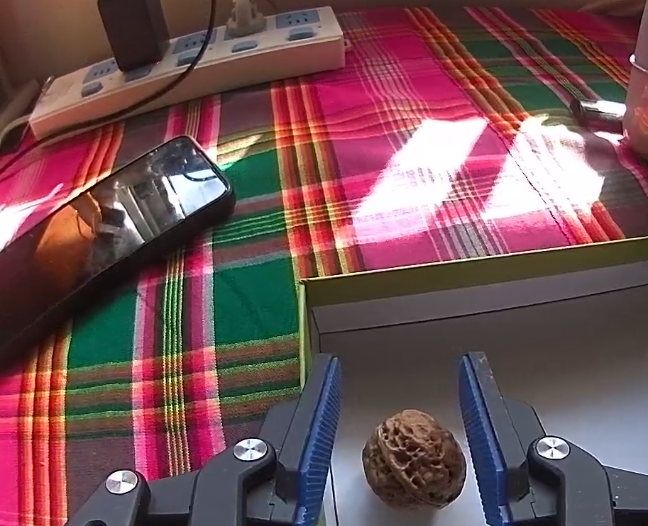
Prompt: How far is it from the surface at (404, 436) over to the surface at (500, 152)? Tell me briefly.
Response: 0.166 m or so.

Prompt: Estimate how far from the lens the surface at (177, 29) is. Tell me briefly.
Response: The camera is 0.381 m from the surface at (177, 29).

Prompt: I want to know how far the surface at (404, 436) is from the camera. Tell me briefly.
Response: Roughly 0.112 m from the viewpoint.

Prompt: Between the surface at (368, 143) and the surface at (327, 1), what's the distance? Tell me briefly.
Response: That's roughly 0.241 m.

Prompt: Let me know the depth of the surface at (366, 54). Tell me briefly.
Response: Somewhere near 0.302 m.

